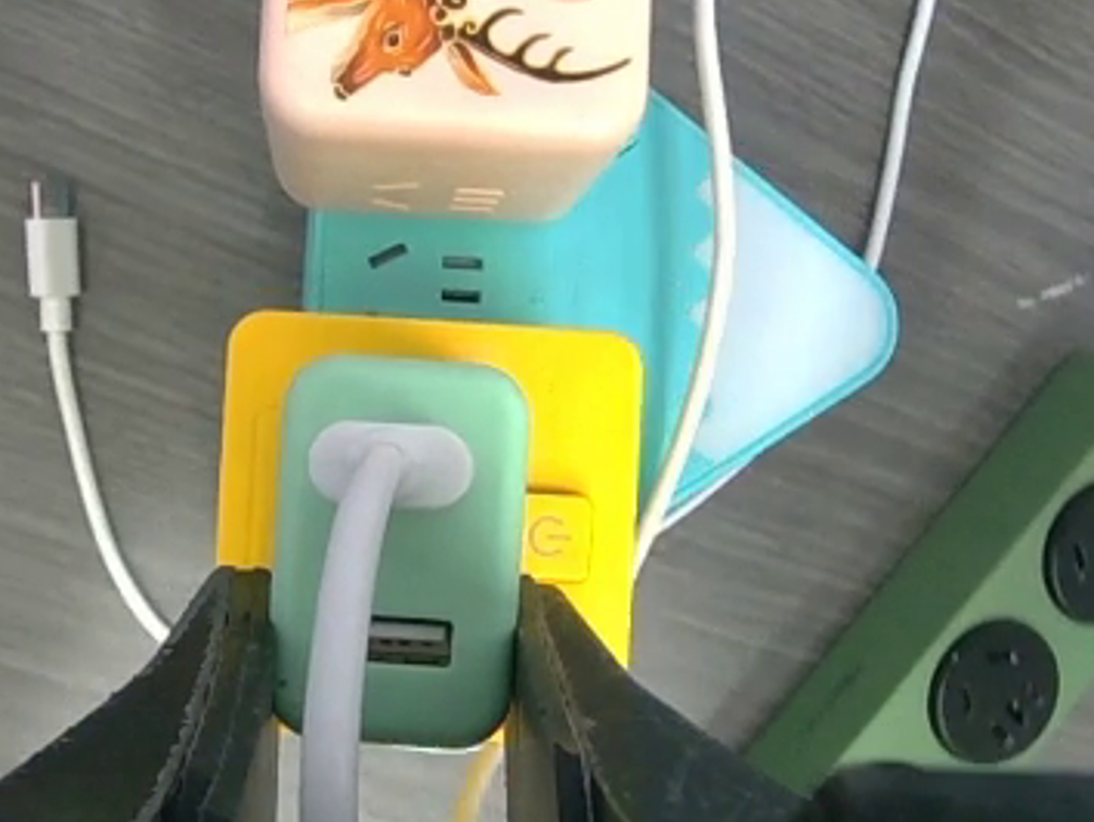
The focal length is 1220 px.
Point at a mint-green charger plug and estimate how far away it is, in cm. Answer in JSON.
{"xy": [449, 579], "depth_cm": 12.9}
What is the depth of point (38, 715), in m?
0.26
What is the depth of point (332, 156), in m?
0.18
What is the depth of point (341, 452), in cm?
12.7
